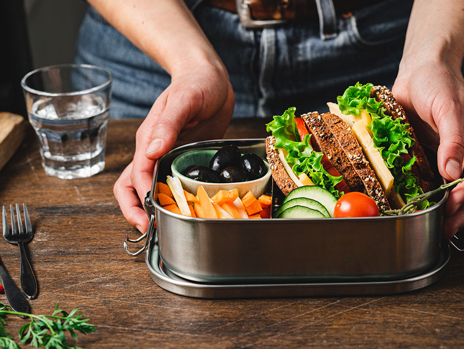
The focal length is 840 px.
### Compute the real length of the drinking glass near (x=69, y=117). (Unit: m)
Approximately 0.090m.

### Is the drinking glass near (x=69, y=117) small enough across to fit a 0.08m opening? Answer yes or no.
Yes.

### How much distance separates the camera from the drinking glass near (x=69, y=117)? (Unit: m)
It's 0.663m away.

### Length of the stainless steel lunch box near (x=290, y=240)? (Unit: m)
It comes to about 0.179m.

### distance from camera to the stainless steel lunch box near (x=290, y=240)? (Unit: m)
Roughly 0.487m.

